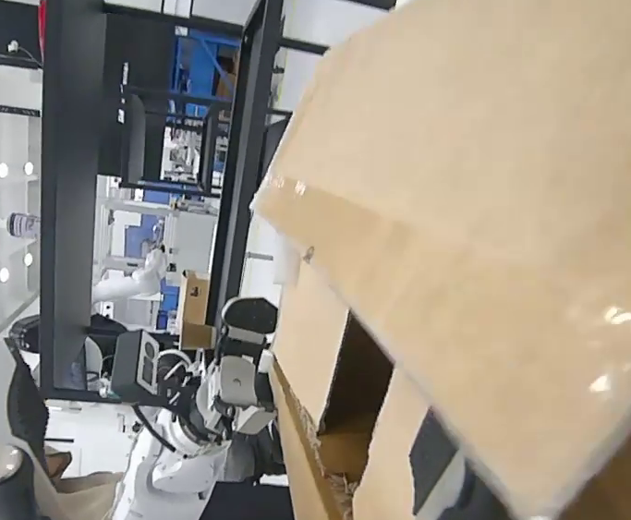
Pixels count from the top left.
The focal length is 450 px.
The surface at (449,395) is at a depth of 9.9 cm.
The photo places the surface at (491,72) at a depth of 13.9 cm.
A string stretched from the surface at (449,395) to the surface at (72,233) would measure 81.6 cm.
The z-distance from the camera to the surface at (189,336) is 96.4 cm.
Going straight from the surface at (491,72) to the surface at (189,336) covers 92.0 cm.
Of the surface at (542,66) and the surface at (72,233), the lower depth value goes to the surface at (542,66).
